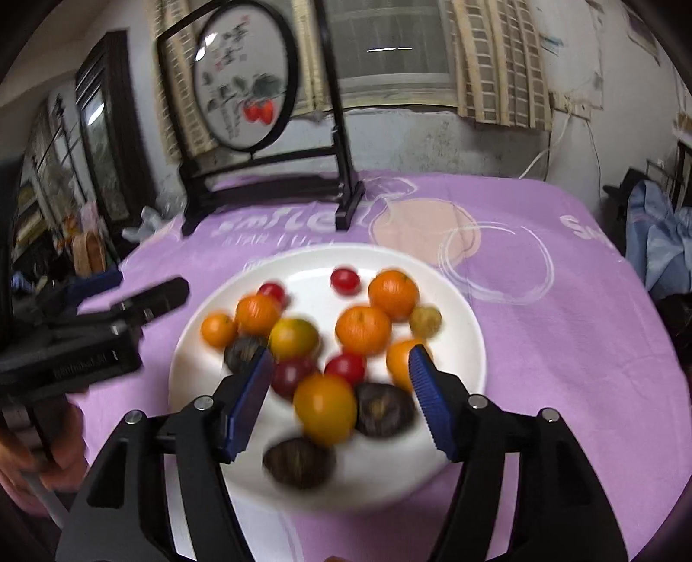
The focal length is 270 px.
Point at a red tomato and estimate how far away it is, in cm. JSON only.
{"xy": [347, 365], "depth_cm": 17.4}
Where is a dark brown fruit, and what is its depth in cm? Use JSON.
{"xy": [301, 465], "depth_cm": 12.3}
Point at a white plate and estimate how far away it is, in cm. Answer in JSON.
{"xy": [376, 473], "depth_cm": 13.0}
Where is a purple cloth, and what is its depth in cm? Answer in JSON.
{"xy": [568, 320], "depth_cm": 18.3}
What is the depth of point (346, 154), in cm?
37.1
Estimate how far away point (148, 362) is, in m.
0.229
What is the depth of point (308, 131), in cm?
91.9
